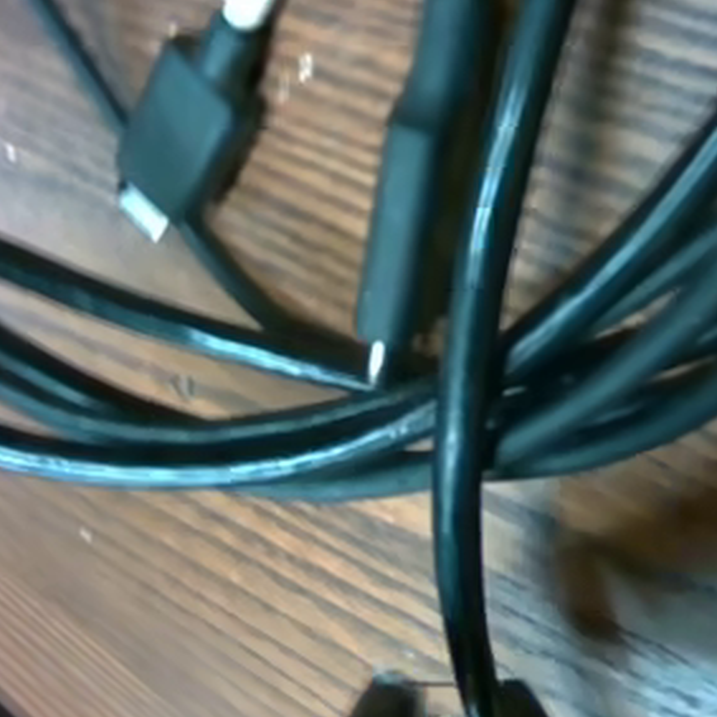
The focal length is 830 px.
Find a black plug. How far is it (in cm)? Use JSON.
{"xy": [201, 107], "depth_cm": 9.6}
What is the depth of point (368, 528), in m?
0.120
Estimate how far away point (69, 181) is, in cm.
12.7
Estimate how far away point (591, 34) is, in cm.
7.3
